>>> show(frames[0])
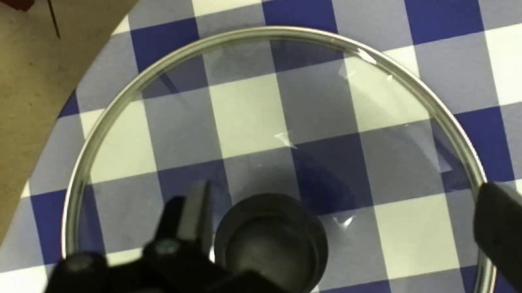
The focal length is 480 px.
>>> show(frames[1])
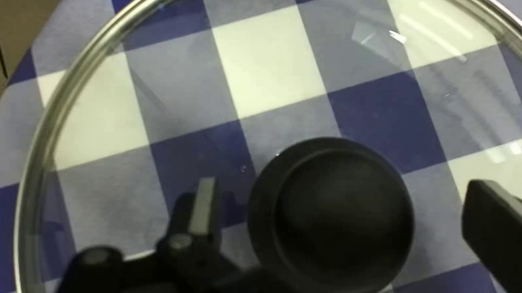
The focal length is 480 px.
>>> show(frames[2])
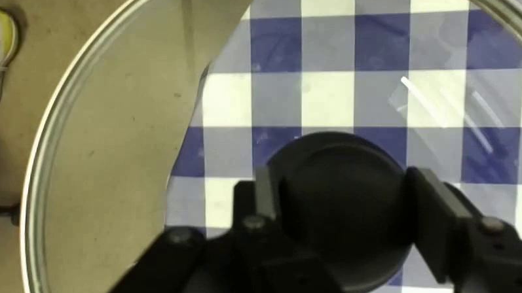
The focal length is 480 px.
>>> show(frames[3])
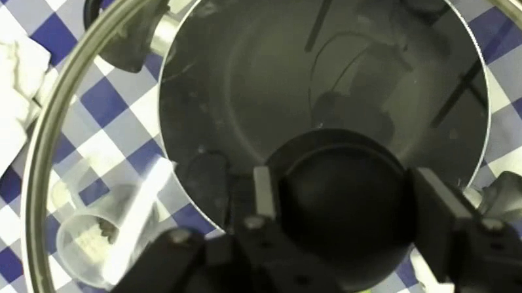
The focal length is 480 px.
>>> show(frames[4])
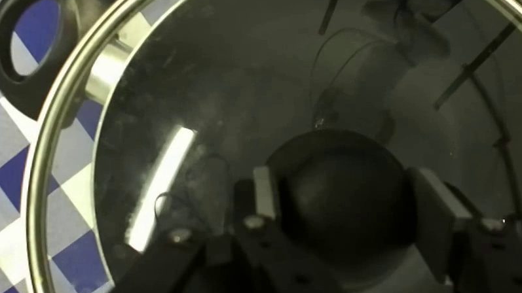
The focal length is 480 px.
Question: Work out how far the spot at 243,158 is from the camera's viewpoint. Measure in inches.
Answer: around 8.8in

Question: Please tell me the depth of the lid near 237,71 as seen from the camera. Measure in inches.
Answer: around 8.9in

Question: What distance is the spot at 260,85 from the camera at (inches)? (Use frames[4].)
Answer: around 8.9in

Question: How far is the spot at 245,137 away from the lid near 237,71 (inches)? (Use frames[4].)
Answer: around 1.2in

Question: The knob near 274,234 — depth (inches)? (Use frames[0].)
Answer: around 9.2in

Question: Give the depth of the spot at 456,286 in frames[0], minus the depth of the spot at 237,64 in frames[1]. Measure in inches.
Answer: 2.6in

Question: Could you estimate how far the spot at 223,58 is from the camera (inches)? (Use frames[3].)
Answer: around 9.2in

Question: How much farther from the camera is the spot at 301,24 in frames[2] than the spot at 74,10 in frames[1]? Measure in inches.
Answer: 6.3in

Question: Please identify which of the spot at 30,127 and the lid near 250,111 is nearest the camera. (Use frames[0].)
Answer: the lid near 250,111

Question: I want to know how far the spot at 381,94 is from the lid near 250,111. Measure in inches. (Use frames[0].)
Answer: around 3.0in

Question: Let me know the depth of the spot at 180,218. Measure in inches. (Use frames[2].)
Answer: around 16.7in

